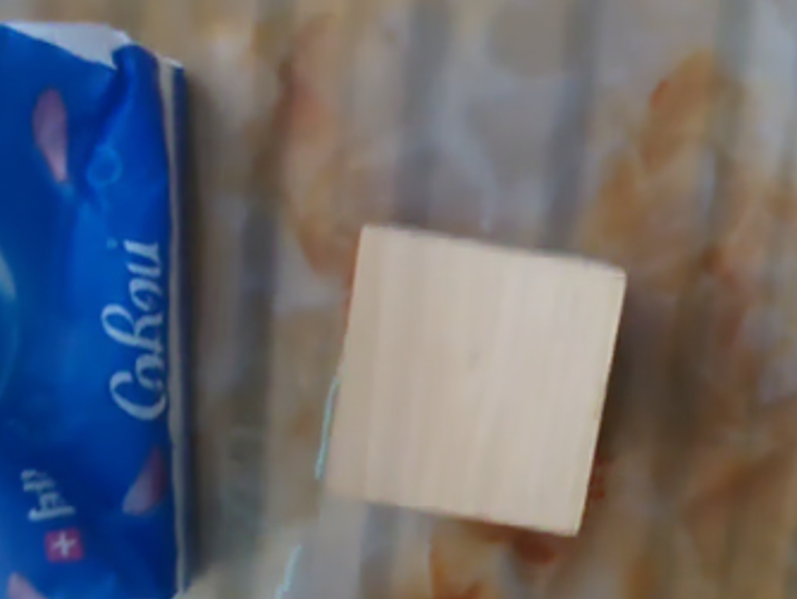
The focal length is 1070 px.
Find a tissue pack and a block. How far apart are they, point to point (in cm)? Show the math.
Tissue pack: at (10, 342), depth ≈ 25.7 cm
Block: at (483, 320), depth ≈ 23.7 cm
Offset across the image ≈ 11.2 cm
Depth offset = 25.7 - 23.7 = 2.0 cm
Total distance = √(offset across the image² + depth offset²) = √(11.2² + 2.0²) = 11.4 cm
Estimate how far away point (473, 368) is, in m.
0.238
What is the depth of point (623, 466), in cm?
30.1
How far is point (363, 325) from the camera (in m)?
0.238
